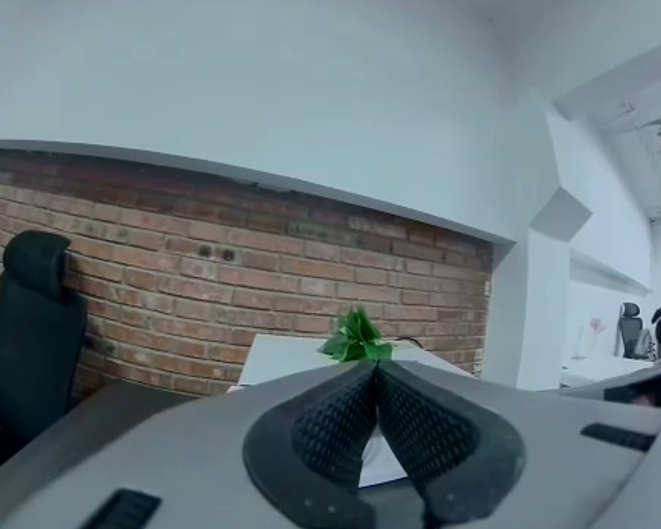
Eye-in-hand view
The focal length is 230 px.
[request] Calculate the distance from pixel (333, 114) to pixel (201, 117).
[A] 14.9 inches [B] 8.6 inches
[reply] A
[request] Guess how far pixel (236, 166) is from the lens.
[A] 22.0 inches [B] 101.2 inches [C] 47.2 inches [D] 216.8 inches
[reply] A
[request] Determine whether pixel (333, 114) is located at a distance greater than 16 inches from the camera.
[A] Yes [B] No
[reply] A
